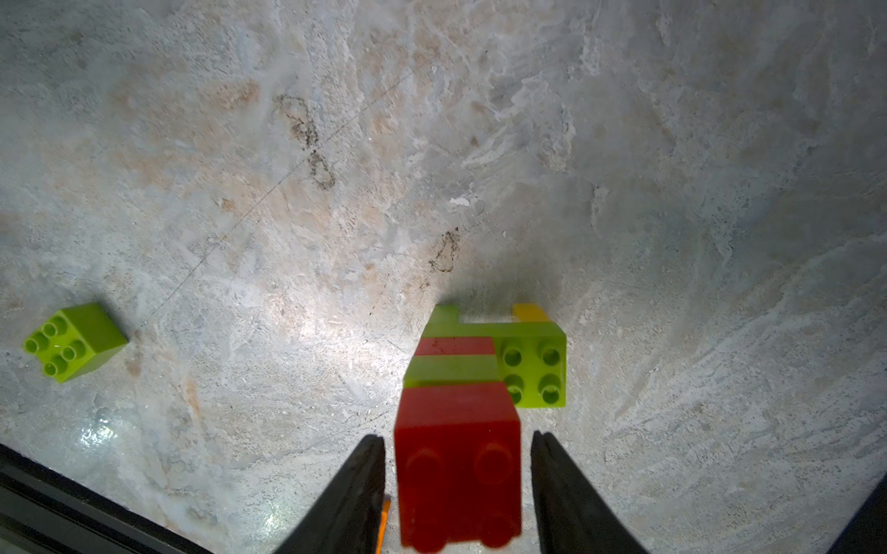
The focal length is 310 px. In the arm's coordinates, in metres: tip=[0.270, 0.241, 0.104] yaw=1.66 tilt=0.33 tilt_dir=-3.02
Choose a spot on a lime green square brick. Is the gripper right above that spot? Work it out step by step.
Lime green square brick: pixel (531, 343)
Where the gripper would land: (454, 451)
Error right in the image ≈ 0.033 m
Error up in the image ≈ 0.017 m
Image right, in the arm's axes = (cos(yaw), sin(yaw)) = (cos(1.66), sin(1.66)) = (-0.089, 0.996)
Image up, in the arm's axes = (-sin(yaw), cos(yaw)) = (-0.996, -0.089)
Move = error right × image right + error up × image up = 0.033 × (-0.089, 0.996) + 0.017 × (-0.996, -0.089) = (-0.020, 0.031) m
Goal = tip + move = (0.270, 0.241) + (-0.020, 0.031) = (0.250, 0.272) m
Length of the move = √((-0.020)² + 0.031²) = 0.037 m
Lined up (within 0.02 m)? 0.037 ≥ 0.02, so no
